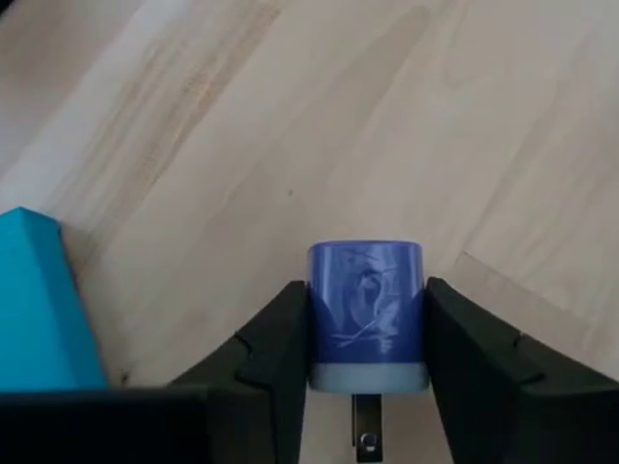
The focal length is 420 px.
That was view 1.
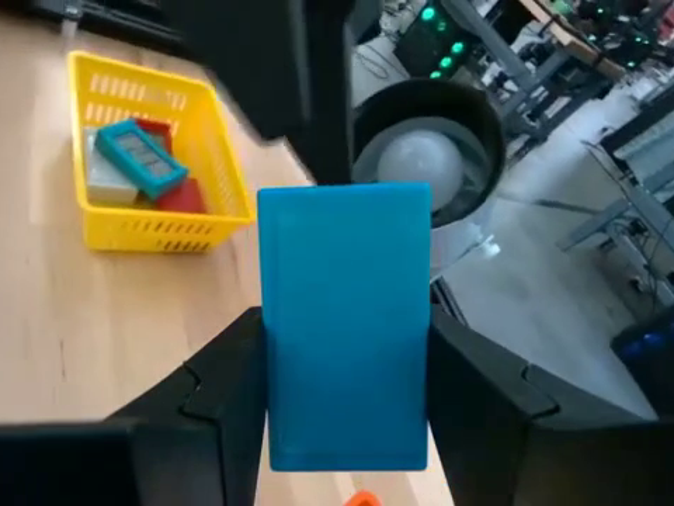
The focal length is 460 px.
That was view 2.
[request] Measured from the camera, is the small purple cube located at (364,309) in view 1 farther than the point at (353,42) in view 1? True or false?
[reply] false
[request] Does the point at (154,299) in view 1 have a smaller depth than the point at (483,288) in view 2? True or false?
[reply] true
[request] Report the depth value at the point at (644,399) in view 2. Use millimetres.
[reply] about 2340 millimetres
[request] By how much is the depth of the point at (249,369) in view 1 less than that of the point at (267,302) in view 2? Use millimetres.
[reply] 32 millimetres
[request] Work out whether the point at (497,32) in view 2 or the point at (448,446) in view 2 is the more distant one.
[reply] the point at (497,32) in view 2
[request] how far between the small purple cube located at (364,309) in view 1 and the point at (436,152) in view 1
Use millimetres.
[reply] about 62 millimetres
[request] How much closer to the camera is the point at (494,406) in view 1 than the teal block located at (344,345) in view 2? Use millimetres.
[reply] 32 millimetres
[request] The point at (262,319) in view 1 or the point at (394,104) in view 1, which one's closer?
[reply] the point at (262,319) in view 1
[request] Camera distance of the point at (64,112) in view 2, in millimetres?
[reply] about 348 millimetres
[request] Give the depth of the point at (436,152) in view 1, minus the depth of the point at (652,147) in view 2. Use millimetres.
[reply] -3256 millimetres
